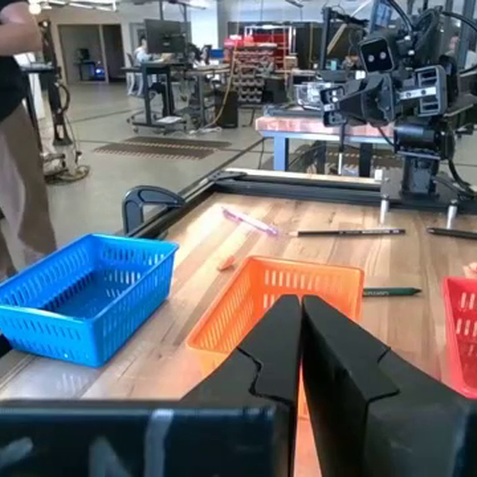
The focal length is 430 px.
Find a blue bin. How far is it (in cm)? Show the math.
Position in the image: (47, 298)
Endpoints: (13, 346), (173, 253)
Size in the image = sqrt((173 - 13)^2 + (346 - 253)^2) = 185 px
True size ≈ 16.0 cm
Distance = focal length * true size / size in the image = 430 * 16.0 / 185 = 37.2 cm
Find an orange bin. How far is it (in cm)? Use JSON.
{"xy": [268, 278], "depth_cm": 41.4}
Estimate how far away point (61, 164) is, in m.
3.924
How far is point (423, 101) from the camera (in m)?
0.541
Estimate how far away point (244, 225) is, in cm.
65.1
